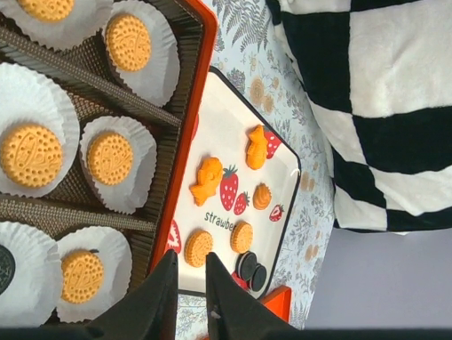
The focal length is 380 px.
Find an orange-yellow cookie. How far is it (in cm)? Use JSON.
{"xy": [30, 154], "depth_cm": 29.2}
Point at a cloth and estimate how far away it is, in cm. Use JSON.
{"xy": [411, 56], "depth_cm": 47.9}
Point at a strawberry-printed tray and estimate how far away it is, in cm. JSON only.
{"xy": [228, 116], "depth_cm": 50.8}
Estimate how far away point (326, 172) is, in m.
0.845
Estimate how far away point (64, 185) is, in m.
0.330
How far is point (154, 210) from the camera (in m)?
0.376
